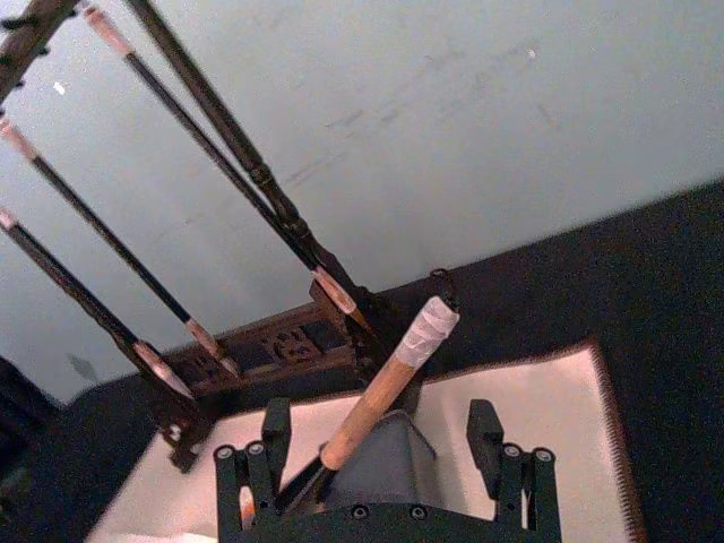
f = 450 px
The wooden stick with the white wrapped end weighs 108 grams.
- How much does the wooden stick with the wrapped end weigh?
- 108 grams
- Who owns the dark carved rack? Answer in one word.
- Unknown
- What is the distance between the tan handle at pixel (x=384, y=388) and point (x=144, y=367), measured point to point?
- 31.6 cm
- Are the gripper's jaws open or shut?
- The gripper's jaws are open.
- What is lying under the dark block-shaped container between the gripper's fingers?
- A pale mat with a stitched edge
